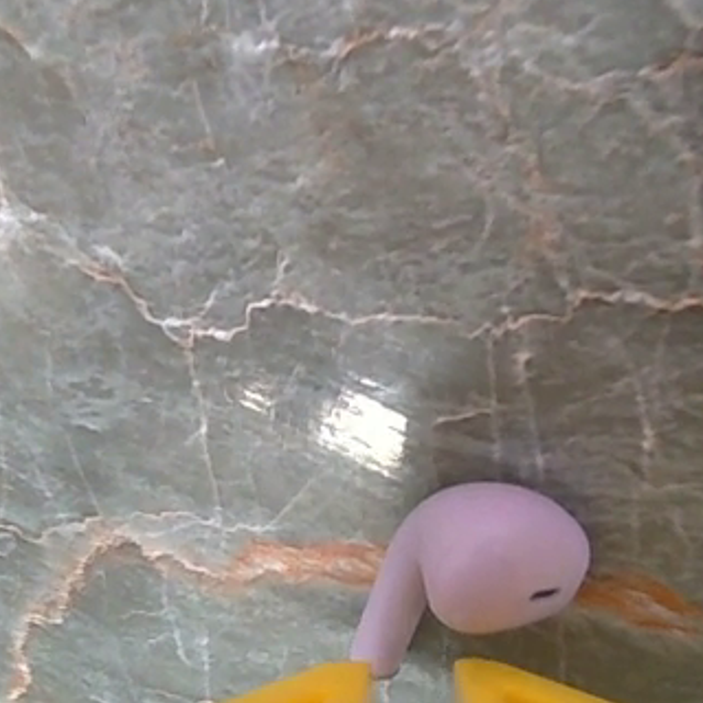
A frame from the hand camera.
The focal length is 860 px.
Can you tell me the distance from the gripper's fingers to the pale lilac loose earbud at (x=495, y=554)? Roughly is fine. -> around 2 cm
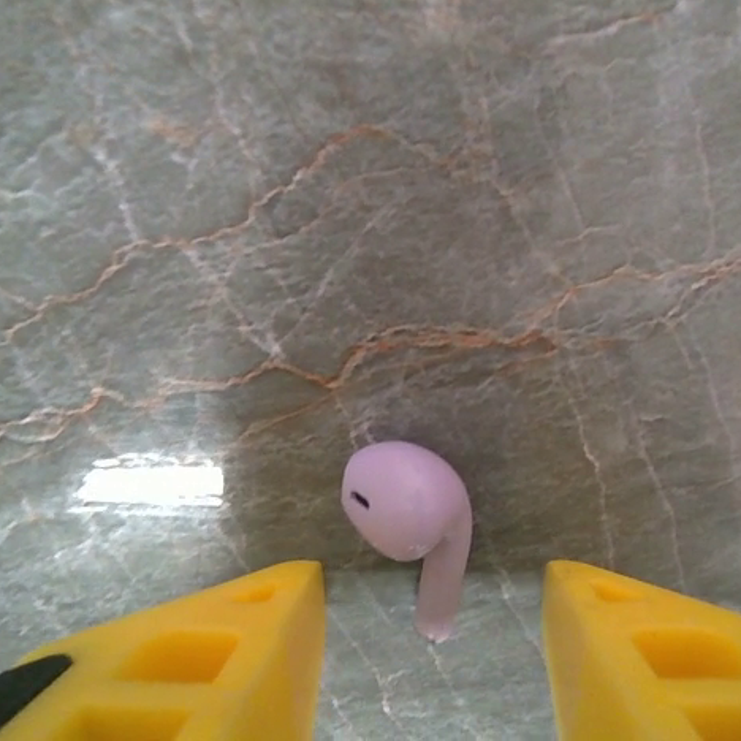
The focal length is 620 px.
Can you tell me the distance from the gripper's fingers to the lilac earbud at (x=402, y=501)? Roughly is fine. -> around 2 cm
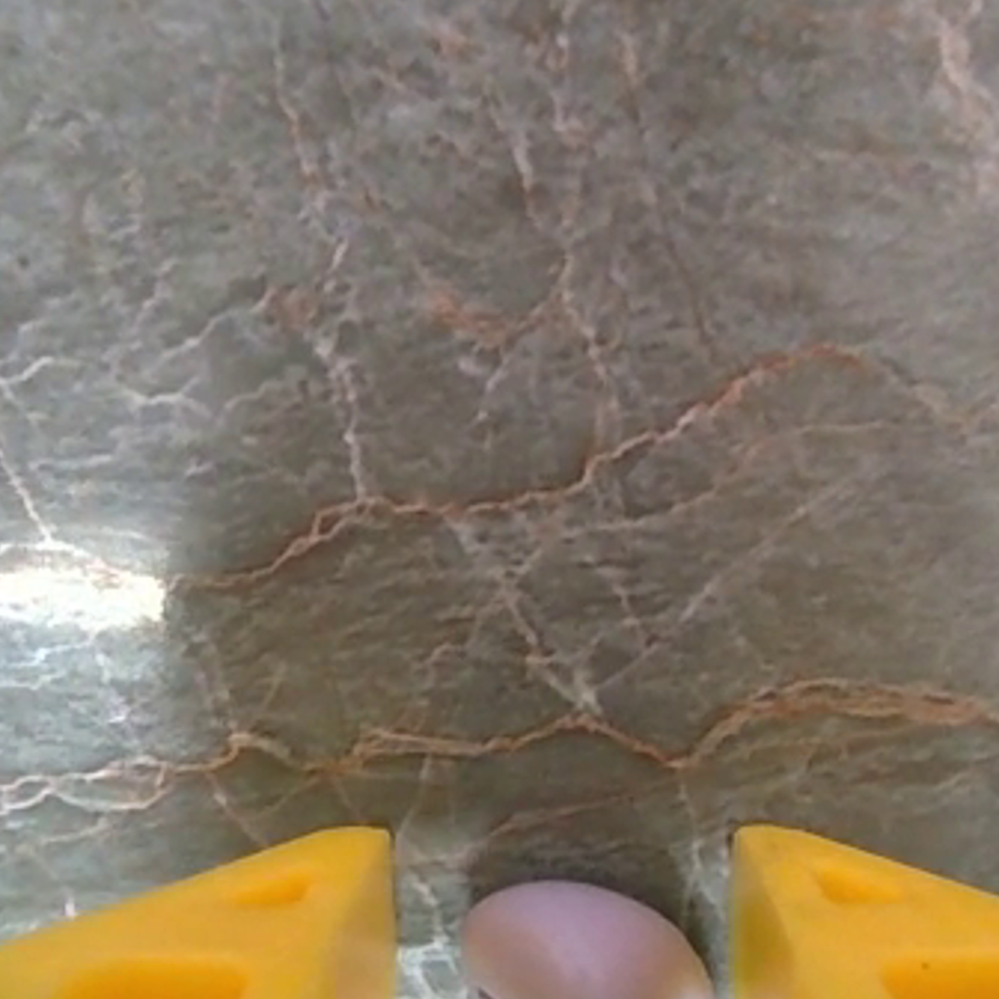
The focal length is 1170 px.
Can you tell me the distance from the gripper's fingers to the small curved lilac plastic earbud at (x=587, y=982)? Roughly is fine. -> around 1 cm
